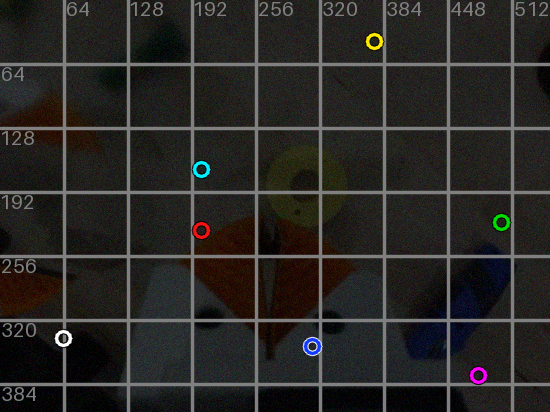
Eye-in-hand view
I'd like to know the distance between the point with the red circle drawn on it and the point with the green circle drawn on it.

34.5 cm

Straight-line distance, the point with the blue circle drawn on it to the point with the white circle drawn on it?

46.5 cm

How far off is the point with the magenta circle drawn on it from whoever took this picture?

51.6 cm

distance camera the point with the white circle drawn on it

48.5 cm

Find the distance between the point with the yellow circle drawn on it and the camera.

46.0 cm

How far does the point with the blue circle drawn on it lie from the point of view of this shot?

11.8 cm

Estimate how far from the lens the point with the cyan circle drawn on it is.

46.8 cm

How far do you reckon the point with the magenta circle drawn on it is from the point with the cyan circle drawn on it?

41.1 cm

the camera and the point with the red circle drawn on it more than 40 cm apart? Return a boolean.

true

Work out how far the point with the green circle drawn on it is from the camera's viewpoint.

49.3 cm

